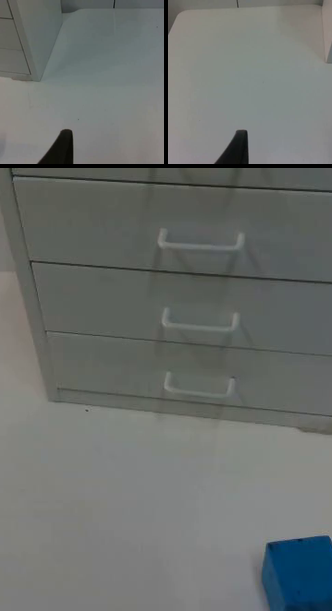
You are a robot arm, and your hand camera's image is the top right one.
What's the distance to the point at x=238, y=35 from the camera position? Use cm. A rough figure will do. Depth: 64 cm.
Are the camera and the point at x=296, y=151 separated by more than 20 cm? yes
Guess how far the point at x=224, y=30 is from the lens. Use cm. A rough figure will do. Maybe 66 cm.
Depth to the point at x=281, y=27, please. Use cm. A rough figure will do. It's about 66 cm away.
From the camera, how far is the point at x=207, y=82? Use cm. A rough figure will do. Estimated at 53 cm.
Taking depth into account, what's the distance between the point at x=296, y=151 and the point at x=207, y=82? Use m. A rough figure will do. approx 0.27 m
